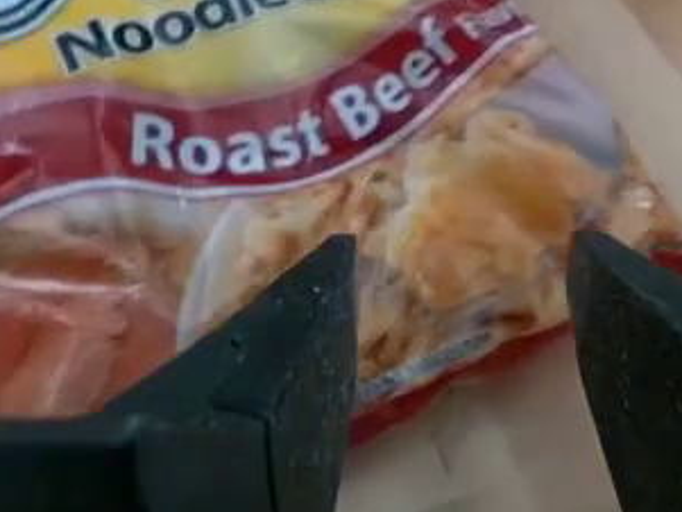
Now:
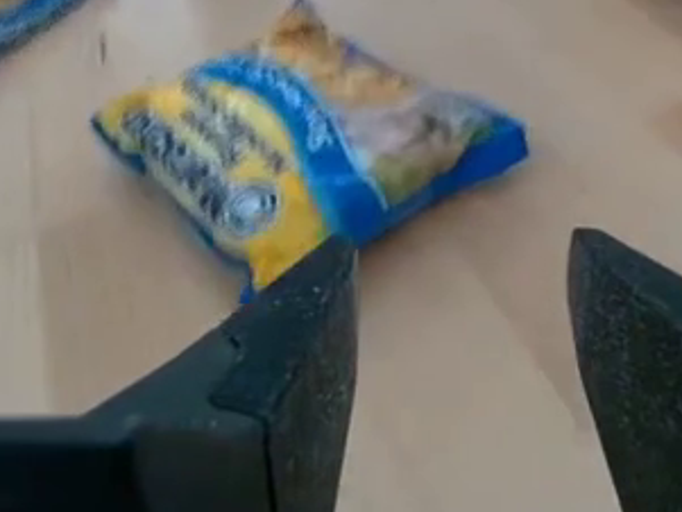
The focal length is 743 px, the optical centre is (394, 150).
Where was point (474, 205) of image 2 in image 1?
out of view
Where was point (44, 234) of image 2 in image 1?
out of view
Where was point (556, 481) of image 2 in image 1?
hidden
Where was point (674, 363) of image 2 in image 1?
on the gripper
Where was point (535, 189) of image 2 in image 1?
out of view
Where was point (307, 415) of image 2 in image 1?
on the gripper
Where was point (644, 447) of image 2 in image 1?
on the gripper
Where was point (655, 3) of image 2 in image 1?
out of view
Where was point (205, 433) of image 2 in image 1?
on the gripper
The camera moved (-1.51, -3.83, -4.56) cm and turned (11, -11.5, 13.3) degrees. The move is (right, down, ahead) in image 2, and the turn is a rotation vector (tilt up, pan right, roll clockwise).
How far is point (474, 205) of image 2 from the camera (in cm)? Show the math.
In image 1: out of view, so can't triangulate
Depth ~ 26.2 cm
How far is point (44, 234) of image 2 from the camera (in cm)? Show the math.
In image 1: out of view, so can't triangulate
Depth ~ 28.5 cm
